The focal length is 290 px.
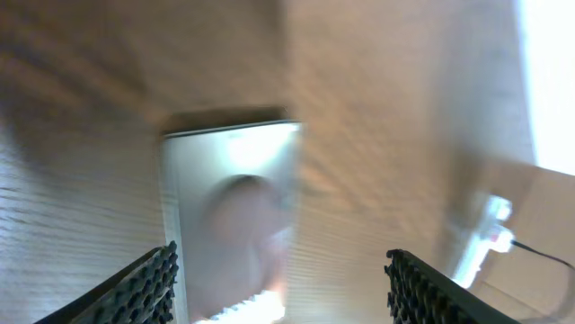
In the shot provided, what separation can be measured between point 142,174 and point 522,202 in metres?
1.16

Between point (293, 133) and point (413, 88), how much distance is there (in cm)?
16.2

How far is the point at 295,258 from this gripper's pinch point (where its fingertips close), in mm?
150

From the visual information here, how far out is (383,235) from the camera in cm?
33.4

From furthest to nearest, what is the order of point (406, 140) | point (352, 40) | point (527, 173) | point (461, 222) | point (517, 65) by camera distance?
1. point (527, 173)
2. point (461, 222)
3. point (517, 65)
4. point (406, 140)
5. point (352, 40)

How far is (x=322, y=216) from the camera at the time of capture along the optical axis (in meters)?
0.24

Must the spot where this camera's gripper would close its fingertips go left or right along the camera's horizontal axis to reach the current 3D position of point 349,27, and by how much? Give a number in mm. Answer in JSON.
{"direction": "right", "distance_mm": 42}

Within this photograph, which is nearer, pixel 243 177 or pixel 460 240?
pixel 243 177

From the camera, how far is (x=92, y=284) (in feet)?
0.46

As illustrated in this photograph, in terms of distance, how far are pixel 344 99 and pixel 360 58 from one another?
3.2cm

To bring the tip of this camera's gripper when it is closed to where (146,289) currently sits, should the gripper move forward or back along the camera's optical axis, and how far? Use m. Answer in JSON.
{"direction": "back", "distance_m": 0.019}

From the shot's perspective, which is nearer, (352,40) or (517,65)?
(352,40)

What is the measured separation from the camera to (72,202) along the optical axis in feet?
0.40

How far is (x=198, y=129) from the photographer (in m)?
0.15

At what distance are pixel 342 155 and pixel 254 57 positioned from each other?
112 mm

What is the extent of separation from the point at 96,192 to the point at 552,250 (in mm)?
1156

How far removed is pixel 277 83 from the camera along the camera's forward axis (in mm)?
173

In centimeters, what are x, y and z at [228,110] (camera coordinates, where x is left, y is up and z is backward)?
(3.3, 2.8, -15.8)

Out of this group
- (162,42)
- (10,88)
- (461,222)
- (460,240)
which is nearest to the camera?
(10,88)

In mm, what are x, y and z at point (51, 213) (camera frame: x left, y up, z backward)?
(98, -21, -119)

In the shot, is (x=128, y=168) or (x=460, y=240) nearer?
(x=128, y=168)

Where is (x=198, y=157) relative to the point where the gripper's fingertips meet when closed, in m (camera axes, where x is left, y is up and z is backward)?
(0.045, 0.037, -0.049)

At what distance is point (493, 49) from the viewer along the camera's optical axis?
37.9 cm

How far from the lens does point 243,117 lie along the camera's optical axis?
16.5cm

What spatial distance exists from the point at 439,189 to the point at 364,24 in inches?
11.44

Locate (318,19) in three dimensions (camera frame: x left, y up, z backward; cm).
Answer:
(-1.7, 8.8, -17.8)

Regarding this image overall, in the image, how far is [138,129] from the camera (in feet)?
0.43
